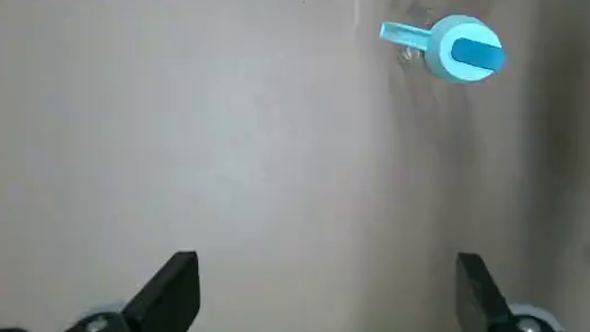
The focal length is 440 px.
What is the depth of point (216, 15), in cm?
57.5
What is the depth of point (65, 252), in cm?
63.8
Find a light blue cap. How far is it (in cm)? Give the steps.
Location: (461, 49)
Endpoints: (440, 20), (446, 79)
Size in pixels = sqrt((446 - 440)^2 + (79 - 20)^2) = 59 px
Actual size ≈ 5.7 cm
Depth = focal length * actual size / size in pixels = 440 * 5.7 / 59 = 42.5 cm
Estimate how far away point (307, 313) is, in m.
0.681
